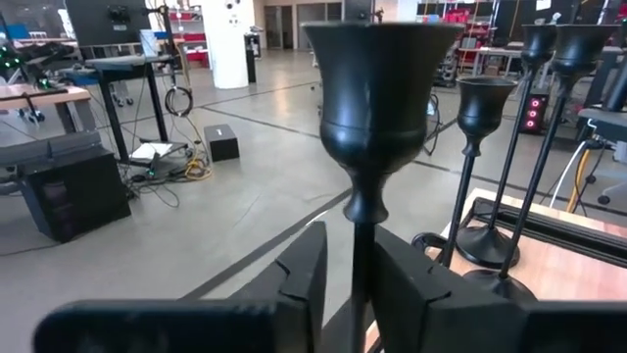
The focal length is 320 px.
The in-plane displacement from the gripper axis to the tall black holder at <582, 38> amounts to 153mm right and 71mm up.
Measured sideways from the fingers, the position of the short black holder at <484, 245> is 173mm right.
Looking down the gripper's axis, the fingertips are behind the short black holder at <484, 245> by 204mm.
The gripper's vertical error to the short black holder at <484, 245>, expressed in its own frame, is 131mm down.
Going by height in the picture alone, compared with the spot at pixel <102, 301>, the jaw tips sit higher.
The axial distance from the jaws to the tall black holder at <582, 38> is 116mm.
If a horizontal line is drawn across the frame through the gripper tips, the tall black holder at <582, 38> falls above it.
